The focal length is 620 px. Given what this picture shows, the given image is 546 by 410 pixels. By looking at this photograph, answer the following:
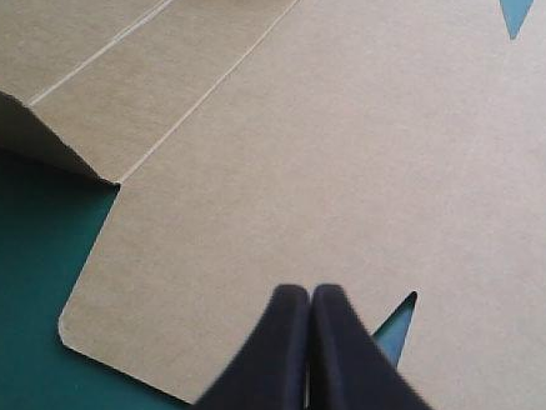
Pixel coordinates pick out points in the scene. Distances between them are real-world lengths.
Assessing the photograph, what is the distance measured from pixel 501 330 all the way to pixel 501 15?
309 millimetres

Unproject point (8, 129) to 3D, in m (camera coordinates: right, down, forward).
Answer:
(-0.143, -0.041, 0.342)

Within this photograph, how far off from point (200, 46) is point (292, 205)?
0.553 feet

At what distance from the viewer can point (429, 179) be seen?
37.5 centimetres

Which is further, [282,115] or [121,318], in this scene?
[282,115]

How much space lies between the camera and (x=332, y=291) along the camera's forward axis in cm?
11.6

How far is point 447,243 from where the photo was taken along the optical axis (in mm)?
342

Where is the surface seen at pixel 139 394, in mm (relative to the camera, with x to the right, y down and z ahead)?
(-58, 82, 281)

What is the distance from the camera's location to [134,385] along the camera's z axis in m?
0.283

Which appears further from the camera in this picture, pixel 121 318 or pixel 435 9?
pixel 435 9

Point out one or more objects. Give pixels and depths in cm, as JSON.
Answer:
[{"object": "lid", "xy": [404, 145], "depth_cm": 39.5}]

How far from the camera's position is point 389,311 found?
0.311m

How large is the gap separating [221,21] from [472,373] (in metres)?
0.320

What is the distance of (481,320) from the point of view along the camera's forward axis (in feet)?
1.016

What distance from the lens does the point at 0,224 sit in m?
0.340

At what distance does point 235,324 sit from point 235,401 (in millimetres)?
227

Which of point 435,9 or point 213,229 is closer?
point 213,229

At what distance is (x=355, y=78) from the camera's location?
441mm
